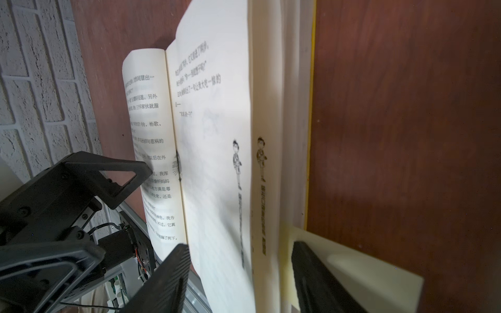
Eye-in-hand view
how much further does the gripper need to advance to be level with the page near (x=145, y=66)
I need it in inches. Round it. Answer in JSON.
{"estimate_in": 4}
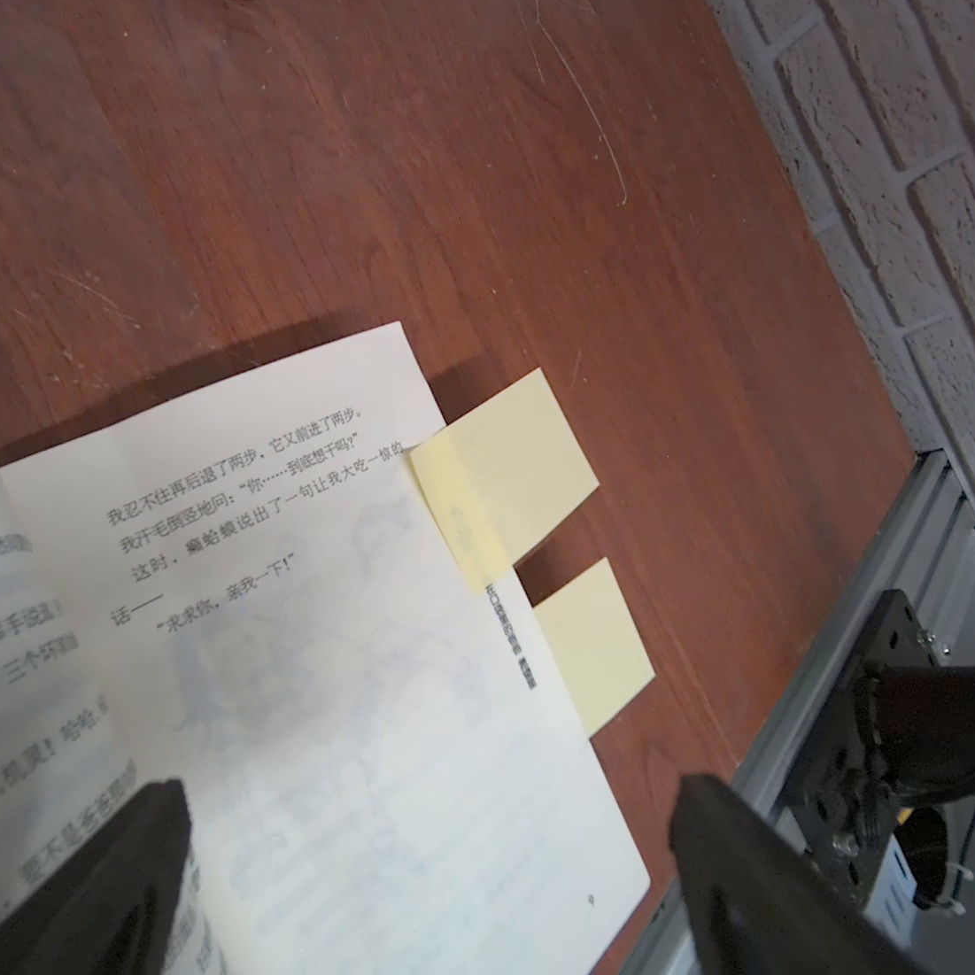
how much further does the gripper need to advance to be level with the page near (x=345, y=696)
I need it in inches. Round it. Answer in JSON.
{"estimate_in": 3}
